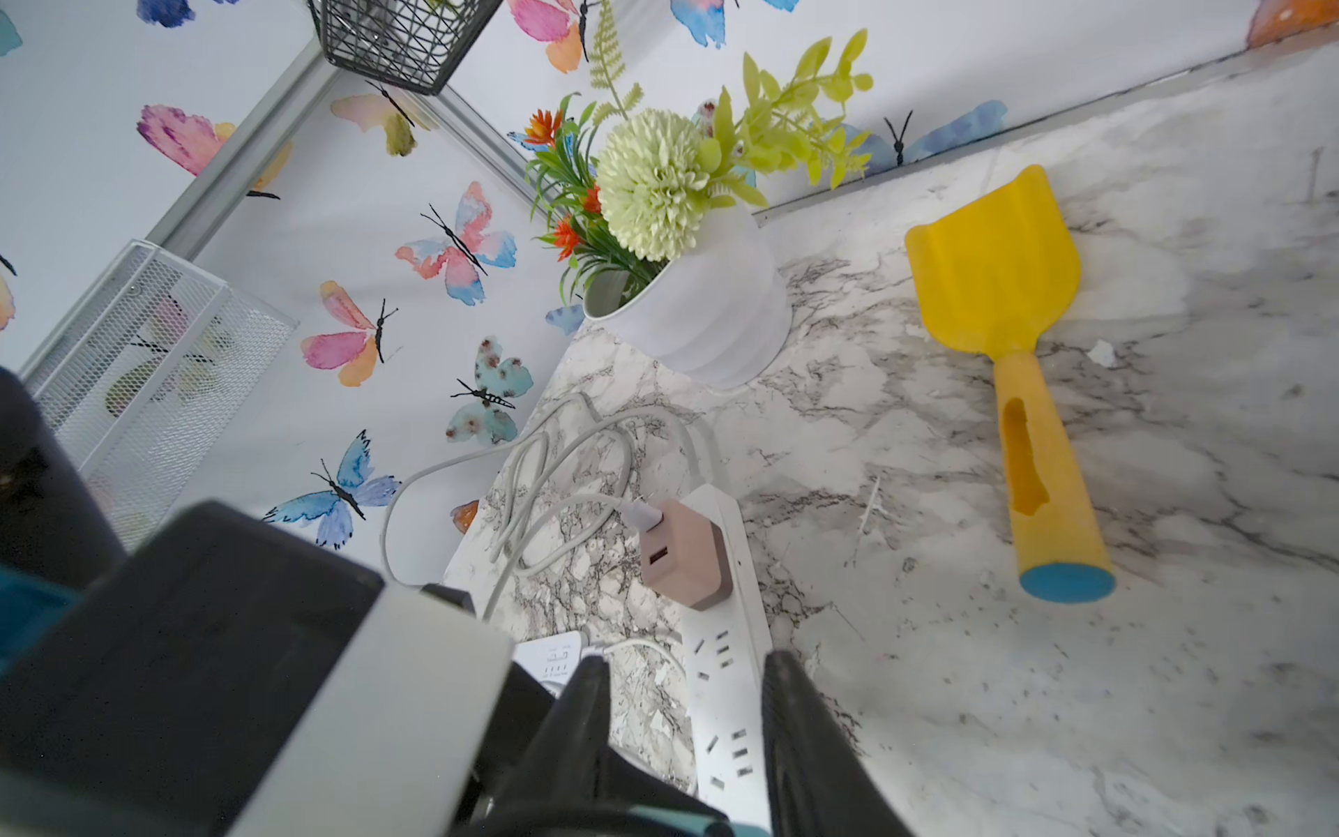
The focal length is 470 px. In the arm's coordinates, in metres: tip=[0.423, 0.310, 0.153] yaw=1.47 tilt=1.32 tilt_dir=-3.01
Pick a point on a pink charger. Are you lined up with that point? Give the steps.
Pink charger: pixel (685, 554)
Where the gripper would land if lowered vertically: (675, 682)
Gap right in the image ≈ -0.067 m, ignoring height (the point only appears right of the landing spot because of the viewpoint)
Gap up in the image ≈ 0.084 m
Image right, in the arm's axes = (cos(yaw), sin(yaw)) = (cos(1.47), sin(1.47)) = (0.101, 0.995)
Image up, in the arm's axes = (-sin(yaw), cos(yaw)) = (-0.995, 0.101)
Move = gap right · image right + gap up · image up = -0.067 · (0.101, 0.995) + 0.084 · (-0.995, 0.101) = (-0.090, -0.058) m
Target = tip + move = (0.423, 0.310) + (-0.090, -0.058) = (0.333, 0.252) m
Length of the move = √((-0.090)² + (-0.058)²) = 0.107 m
Lined up (within 0.02 m)? 0.107 ≥ 0.02, so no
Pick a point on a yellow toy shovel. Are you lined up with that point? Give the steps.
Yellow toy shovel: pixel (1014, 349)
Where the gripper would land if lowered vertically: (675, 682)
Gap right in the image ≈ 0.094 m
Gap up in the image ≈ 0.145 m
Image right, in the arm's axes = (cos(yaw), sin(yaw)) = (cos(1.47), sin(1.47)) = (0.101, 0.995)
Image up, in the arm's axes = (-sin(yaw), cos(yaw)) = (-0.995, 0.101)
Move = gap right · image right + gap up · image up = 0.094 · (0.101, 0.995) + 0.145 · (-0.995, 0.101) = (-0.135, 0.108) m
Target = tip + move = (0.423, 0.310) + (-0.135, 0.108) = (0.288, 0.418) m
Length of the move = √((-0.135)² + 0.108²) = 0.173 m
Lined up (within 0.02 m)? 0.173 ≥ 0.02, so no
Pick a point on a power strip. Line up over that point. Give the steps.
Power strip: pixel (724, 653)
Where the gripper would land if lowered vertically: (675, 682)
Gap right in the image ≈ -0.076 m, ignoring height (the point only appears right of the landing spot because of the viewpoint)
Gap up in the image ≈ 0.053 m
Image right, in the arm's axes = (cos(yaw), sin(yaw)) = (cos(1.47), sin(1.47)) = (0.101, 0.995)
Image up, in the arm's axes = (-sin(yaw), cos(yaw)) = (-0.995, 0.101)
Move = gap right · image right + gap up · image up = -0.076 · (0.101, 0.995) + 0.053 · (-0.995, 0.101) = (-0.060, -0.070) m
Target = tip + move = (0.423, 0.310) + (-0.060, -0.070) = (0.363, 0.240) m
Length of the move = √((-0.060)² + (-0.070)²) = 0.092 m
Lined up before moving (within 0.02 m)? 0.092 ≥ 0.02, so no
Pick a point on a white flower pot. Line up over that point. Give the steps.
White flower pot: pixel (696, 312)
Where the gripper would land if lowered vertically: (675, 682)
Gap right in the image ≈ -0.036 m, ignoring height (the point only appears right of the landing spot because of the viewpoint)
Gap up in the image ≈ 0.216 m
Image right, in the arm's axes = (cos(yaw), sin(yaw)) = (cos(1.47), sin(1.47)) = (0.101, 0.995)
Image up, in the arm's axes = (-sin(yaw), cos(yaw)) = (-0.995, 0.101)
Move = gap right · image right + gap up · image up = -0.036 · (0.101, 0.995) + 0.216 · (-0.995, 0.101) = (-0.219, -0.014) m
Target = tip + move = (0.423, 0.310) + (-0.219, -0.014) = (0.204, 0.296) m
Length of the move = √((-0.219)² + (-0.014)²) = 0.219 m
Lined up before moving (within 0.02 m)? 0.219 ≥ 0.02, so no
